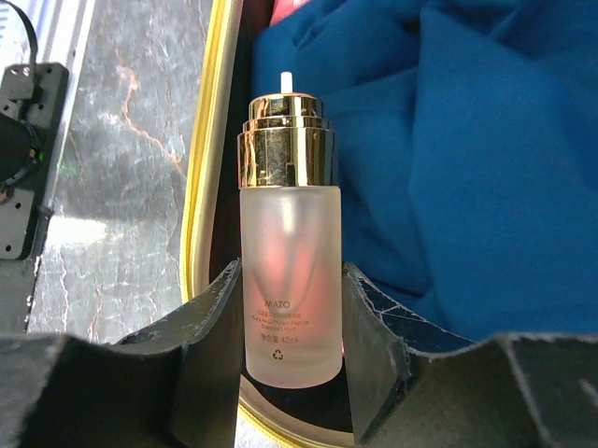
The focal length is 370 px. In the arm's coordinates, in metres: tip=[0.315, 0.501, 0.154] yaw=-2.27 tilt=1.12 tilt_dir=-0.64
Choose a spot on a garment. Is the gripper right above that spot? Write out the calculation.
Garment: pixel (462, 102)
Where the gripper would land: (294, 266)
Error right in the image ≈ 0.066 m
Error up in the image ≈ 0.060 m
Image right, in the arm's axes = (cos(yaw), sin(yaw)) = (cos(-2.27), sin(-2.27)) = (-0.644, -0.765)
Image up, in the arm's axes = (-sin(yaw), cos(yaw)) = (0.765, -0.644)
Move = error right * image right + error up * image up = 0.066 * (-0.644, -0.765) + 0.060 * (0.765, -0.644) = (0.003, -0.089) m
Target = tip + move = (0.315, 0.501) + (0.003, -0.089) = (0.318, 0.412) m
Distance to move = sqrt(0.003^2 + (-0.089)^2) = 0.089 m
Lined up (within 0.02 m)? 0.089 >= 0.02, so no
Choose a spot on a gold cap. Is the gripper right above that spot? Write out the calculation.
Gold cap: pixel (285, 140)
Where the gripper would land: (294, 266)
Error right in the image ≈ 0.002 m
Error up in the image ≈ 0.036 m
Image right, in the arm's axes = (cos(yaw), sin(yaw)) = (cos(-2.27), sin(-2.27)) = (-0.644, -0.765)
Image up, in the arm's axes = (-sin(yaw), cos(yaw)) = (0.765, -0.644)
Move = error right * image right + error up * image up = 0.002 * (-0.644, -0.765) + 0.036 * (0.765, -0.644) = (0.026, -0.025) m
Target = tip + move = (0.315, 0.501) + (0.026, -0.025) = (0.341, 0.476) m
Distance to move = sqrt(0.026^2 + (-0.025)^2) = 0.036 m
Lined up (within 0.02 m)? 0.036 >= 0.02, so no
